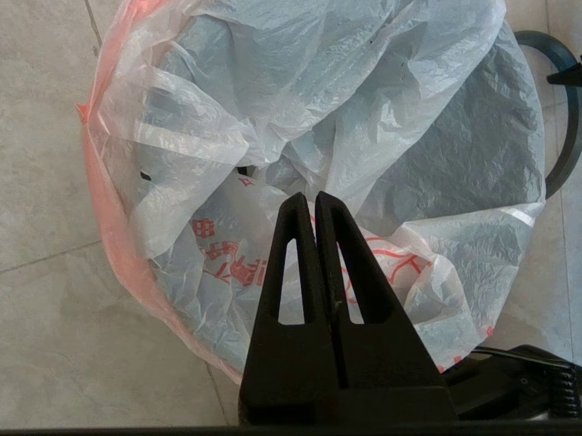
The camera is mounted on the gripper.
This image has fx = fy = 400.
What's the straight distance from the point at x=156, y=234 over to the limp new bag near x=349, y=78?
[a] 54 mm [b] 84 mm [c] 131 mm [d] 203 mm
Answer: c
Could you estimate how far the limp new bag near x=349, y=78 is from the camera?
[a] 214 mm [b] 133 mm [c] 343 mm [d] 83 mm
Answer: a
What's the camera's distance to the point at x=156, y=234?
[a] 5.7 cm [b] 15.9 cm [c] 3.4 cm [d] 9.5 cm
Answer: b
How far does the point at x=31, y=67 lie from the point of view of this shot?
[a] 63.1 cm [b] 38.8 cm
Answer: b
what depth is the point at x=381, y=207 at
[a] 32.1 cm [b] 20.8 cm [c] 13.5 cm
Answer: a
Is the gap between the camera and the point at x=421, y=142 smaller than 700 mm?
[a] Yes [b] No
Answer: a
